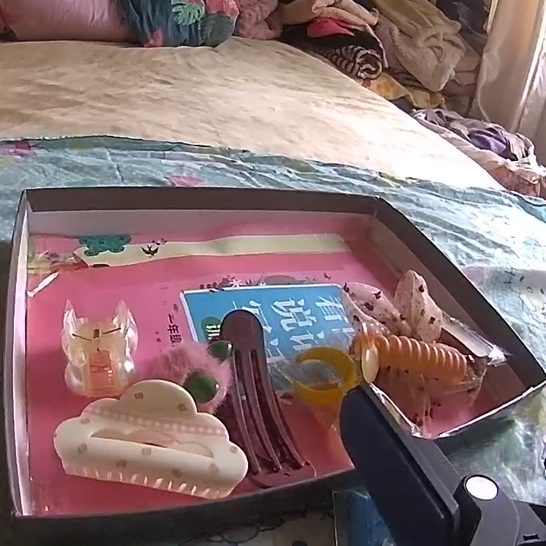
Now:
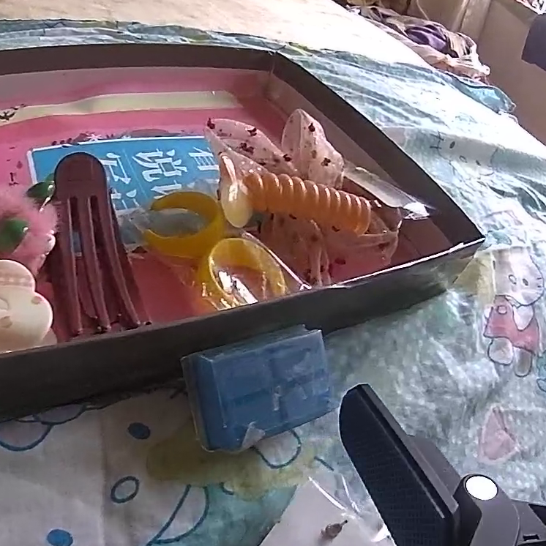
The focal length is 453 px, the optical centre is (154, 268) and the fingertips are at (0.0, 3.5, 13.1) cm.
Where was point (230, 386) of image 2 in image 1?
[375, 515]
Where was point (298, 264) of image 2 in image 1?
[409, 410]
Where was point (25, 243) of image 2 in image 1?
[215, 397]
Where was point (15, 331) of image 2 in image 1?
[221, 476]
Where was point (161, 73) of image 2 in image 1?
[283, 217]
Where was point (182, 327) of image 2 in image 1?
[341, 474]
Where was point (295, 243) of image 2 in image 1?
[407, 392]
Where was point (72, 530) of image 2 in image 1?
out of view
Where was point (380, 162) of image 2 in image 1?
[467, 311]
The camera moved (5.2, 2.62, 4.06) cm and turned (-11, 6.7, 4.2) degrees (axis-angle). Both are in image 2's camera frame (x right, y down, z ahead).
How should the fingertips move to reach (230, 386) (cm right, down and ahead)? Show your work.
In image 1: (375, 515)
Lens distortion: too large to triangulate
Depth by eye ~ 12.4 cm
Right of the camera ~ 2.2 cm
Down from the camera ~ 3.4 cm
From the fingertips = (right, down, depth) - fingertips = (2.2, 3.4, 12.4) - (0.0, 3.5, 13.1) = (2.2, -0.1, -0.7) cm
Is that point where the fingertips would close? maybe
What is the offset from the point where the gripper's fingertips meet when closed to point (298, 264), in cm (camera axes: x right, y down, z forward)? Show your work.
In image 1: (409, 410)
Lens distortion: too large to triangulate
Depth by eye ~ 19.2 cm
Right of the camera ~ 6.3 cm
Down from the camera ~ -0.2 cm
From the fingertips = (right, down, depth) - fingertips = (6.3, -0.2, 19.2) - (0.0, 3.5, 13.1) = (6.3, -3.7, 6.1) cm
Is that point where the fingertips would close? no
